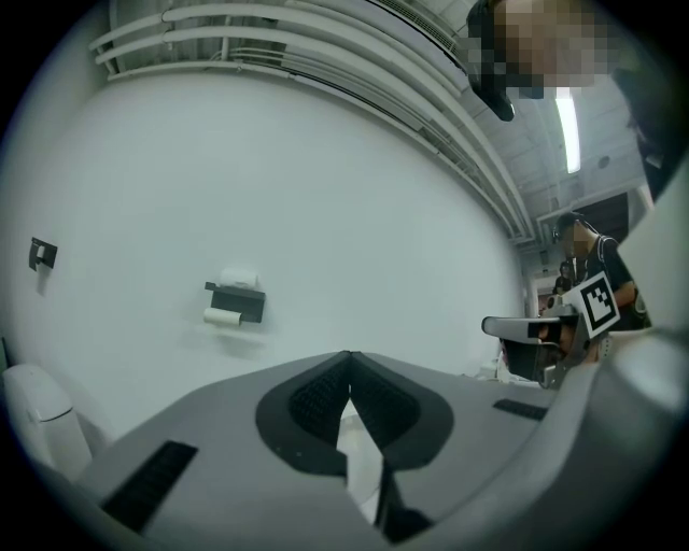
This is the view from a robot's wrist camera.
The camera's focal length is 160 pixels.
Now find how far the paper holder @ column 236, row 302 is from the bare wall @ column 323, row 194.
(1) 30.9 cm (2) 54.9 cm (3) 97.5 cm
(2) 54.9 cm
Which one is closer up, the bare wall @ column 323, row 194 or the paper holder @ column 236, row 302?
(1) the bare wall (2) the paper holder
(2) the paper holder
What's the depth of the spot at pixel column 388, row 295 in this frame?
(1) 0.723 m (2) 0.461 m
(1) 0.723 m
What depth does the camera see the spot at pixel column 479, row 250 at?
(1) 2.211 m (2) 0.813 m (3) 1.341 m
(3) 1.341 m
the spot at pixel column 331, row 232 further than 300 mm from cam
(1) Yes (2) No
(1) Yes
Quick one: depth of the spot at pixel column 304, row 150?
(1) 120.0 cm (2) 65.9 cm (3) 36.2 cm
(2) 65.9 cm
